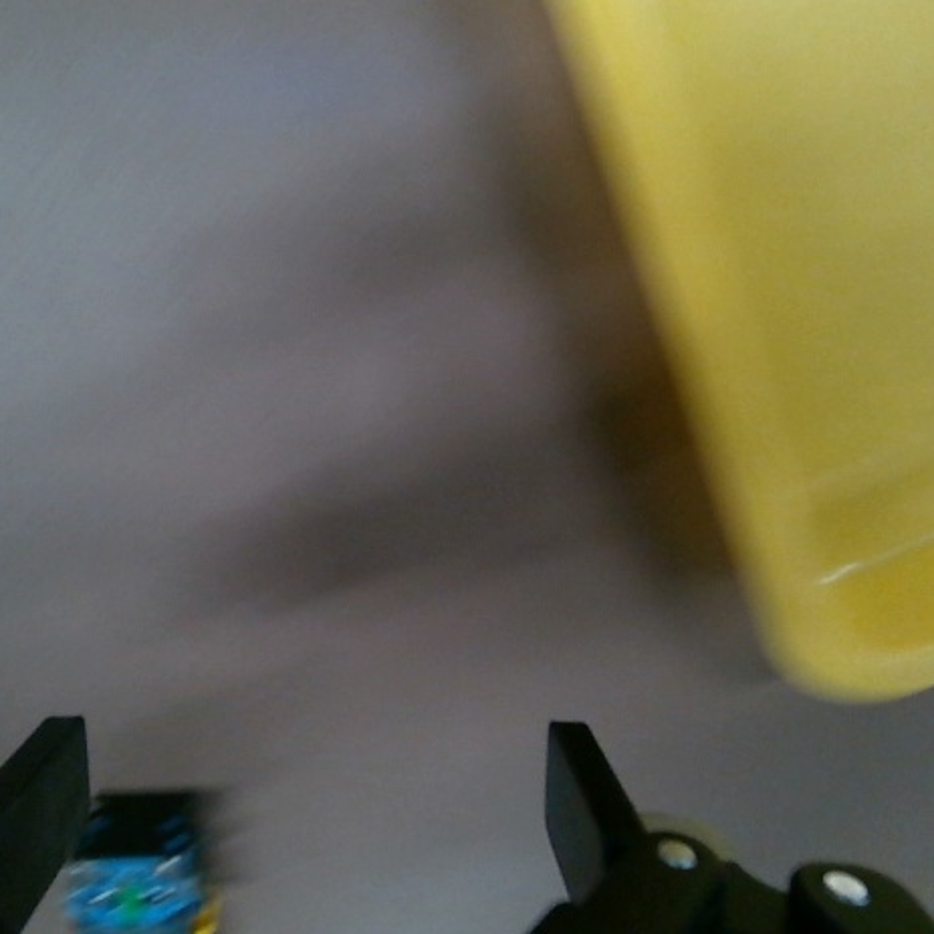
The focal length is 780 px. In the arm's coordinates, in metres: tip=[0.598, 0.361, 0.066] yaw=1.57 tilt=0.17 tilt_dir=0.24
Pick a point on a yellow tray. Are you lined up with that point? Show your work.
Yellow tray: pixel (807, 126)
Spot straight below the gripper: (327, 589)
Error right in the image ≈ 0.126 m
Error up in the image ≈ 0.127 m
Image right, in the arm's axes = (cos(yaw), sin(yaw)) = (cos(1.57), sin(1.57)) = (0.001, 1.000)
Image up, in the arm's axes = (-sin(yaw), cos(yaw)) = (-1.000, 0.001)
Move = error right × image right + error up × image up = 0.126 × (0.001, 1.000) + 0.127 × (-1.000, 0.001) = (-0.127, 0.126) m
New position = tip + move = (0.598, 0.361) + (-0.127, 0.126) = (0.471, 0.487) m
Distance to move = √((-0.127)² + 0.126²) = 0.179 m
Lined up (within 0.02 m)? 0.179 ≥ 0.02, so no
